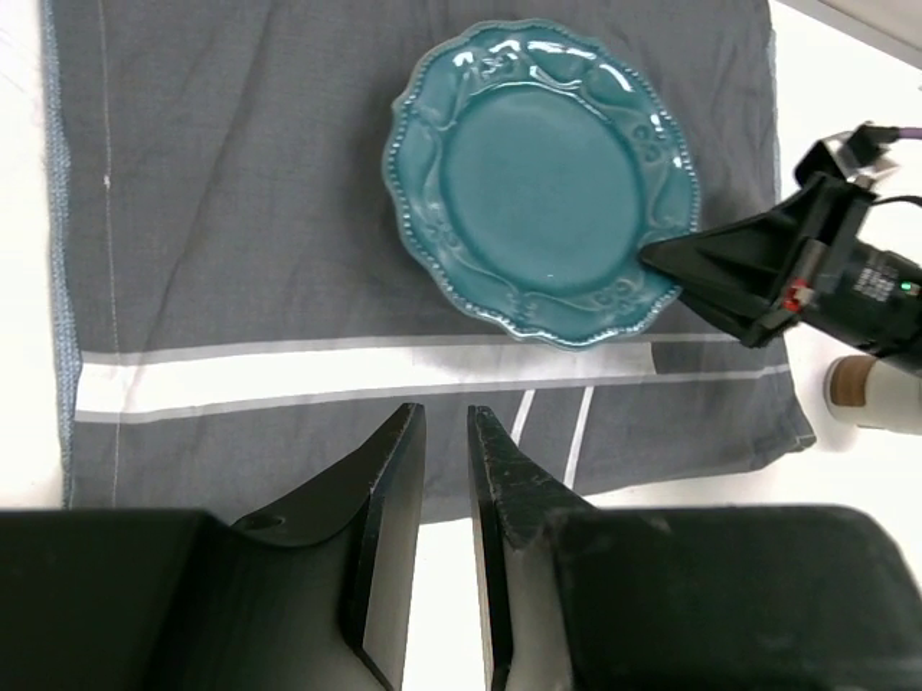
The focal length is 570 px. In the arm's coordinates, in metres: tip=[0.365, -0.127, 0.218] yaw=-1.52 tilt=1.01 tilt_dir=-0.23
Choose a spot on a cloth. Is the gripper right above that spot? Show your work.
Cloth: pixel (257, 315)
Where the gripper would land: (318, 401)
Gap right in the image ≈ -0.036 m
Gap up in the image ≈ 0.049 m
Image right, in the arm's axes = (cos(yaw), sin(yaw)) = (cos(-1.52), sin(-1.52)) = (0.051, -0.999)
Image up, in the arm's axes = (-sin(yaw), cos(yaw)) = (0.999, 0.051)
Move = gap right * image right + gap up * image up = -0.036 * (0.051, -0.999) + 0.049 * (0.999, 0.051) = (0.047, 0.038) m
Target = tip + move = (0.365, -0.127) + (0.047, 0.038) = (0.412, -0.089) m
Distance to move = sqrt(0.047^2 + 0.038^2) = 0.060 m
Lined up (within 0.02 m)? 0.060 >= 0.02, so no
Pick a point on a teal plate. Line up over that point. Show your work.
Teal plate: pixel (539, 164)
Where the gripper would land: (318, 401)
Gap right in the image ≈ 0.129 m
Gap up in the image ≈ 0.148 m
Image right, in the arm's axes = (cos(yaw), sin(yaw)) = (cos(-1.52), sin(-1.52)) = (0.051, -0.999)
Image up, in the arm's axes = (-sin(yaw), cos(yaw)) = (0.999, 0.051)
Move = gap right * image right + gap up * image up = 0.129 * (0.051, -0.999) + 0.148 * (0.999, 0.051) = (0.154, -0.121) m
Target = tip + move = (0.365, -0.127) + (0.154, -0.121) = (0.519, -0.248) m
Distance to move = sqrt(0.154^2 + (-0.121)^2) = 0.196 m
Already lined up (within 0.02 m)? 0.196 >= 0.02, so no
